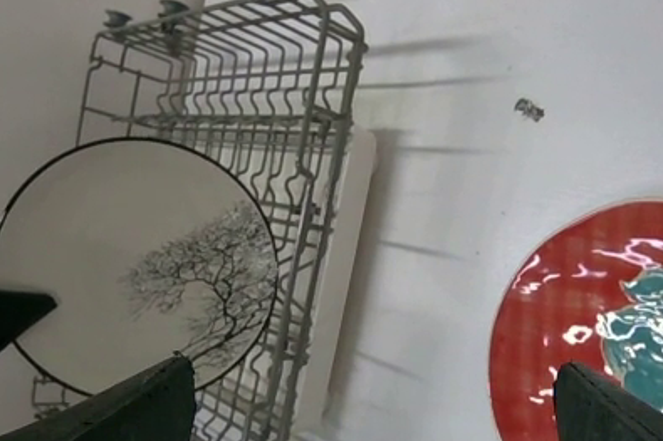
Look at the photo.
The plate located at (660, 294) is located 31 centimetres from the end effector's fingertips.
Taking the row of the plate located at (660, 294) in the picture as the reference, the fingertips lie below it.
